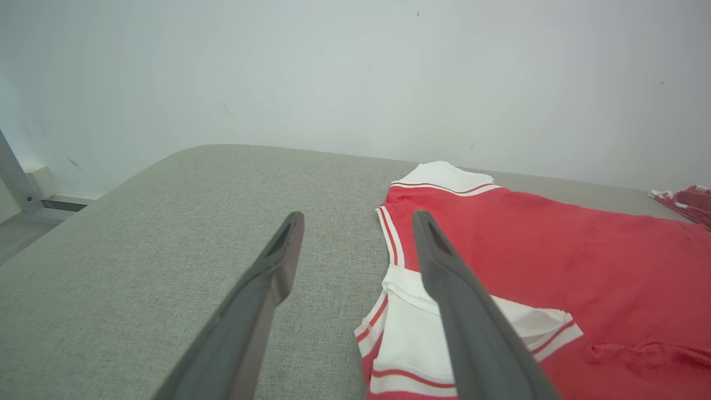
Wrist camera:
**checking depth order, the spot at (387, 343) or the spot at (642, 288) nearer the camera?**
The spot at (387, 343)

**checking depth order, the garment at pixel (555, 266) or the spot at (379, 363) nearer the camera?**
The spot at (379, 363)

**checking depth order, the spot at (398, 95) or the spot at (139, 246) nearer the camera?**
The spot at (139, 246)

